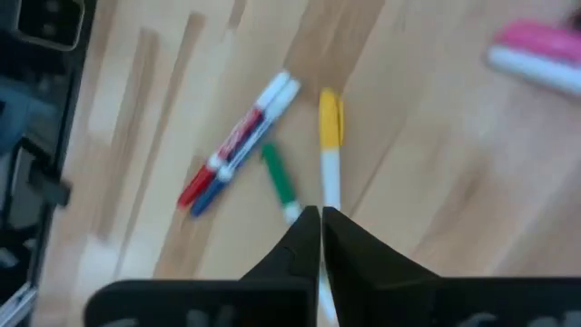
Operator: Distance of the spot at pixel (444, 62) relative to the spot at pixel (557, 108)? Use cm. A rough figure will do. Just the number.
Robot: 6
Operator: How distant is the spot at pixel (436, 78) from the spot at pixel (368, 118)? Use cm. A rough figure will do. Just the number.
Robot: 4
Operator: Distance of the spot at pixel (368, 118) from the lens? Use cm. A rough figure will do. Just the number.
Robot: 19
Operator: What is the distance between the camera and the spot at pixel (557, 114)? Use cm. A rough figure will do. Just the number.
Robot: 15
